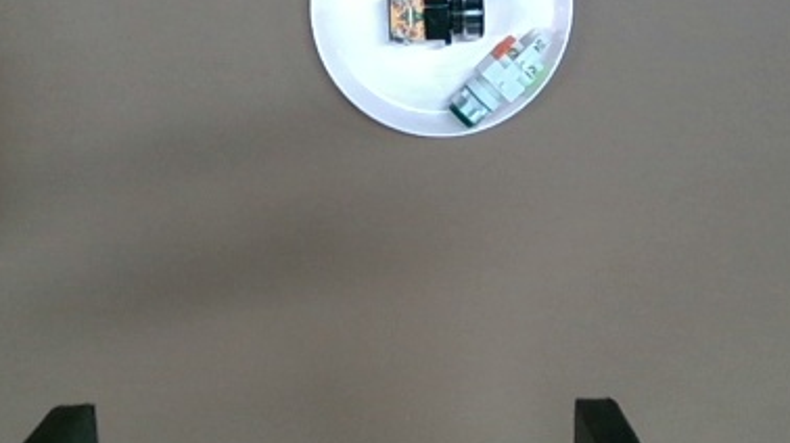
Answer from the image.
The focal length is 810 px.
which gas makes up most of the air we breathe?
nitrogen
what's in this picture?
a white round plate holding two small items sits at the top of a plain brownish surface, with two dark gripper tips at the bottom edge.
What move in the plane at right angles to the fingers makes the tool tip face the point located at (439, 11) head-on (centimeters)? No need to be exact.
5 to the right, then 9 up
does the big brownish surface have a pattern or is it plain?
plain, no printed pattern
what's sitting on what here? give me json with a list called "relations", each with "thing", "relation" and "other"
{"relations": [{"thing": "small item with an orange and black patterned part", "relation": "on", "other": "white round plate"}, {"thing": "small pale item with a dark green end", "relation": "on", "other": "white round plate"}, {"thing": "white round plate", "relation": "on", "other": "brownish surface"}]}
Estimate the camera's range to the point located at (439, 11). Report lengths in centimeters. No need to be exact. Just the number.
56
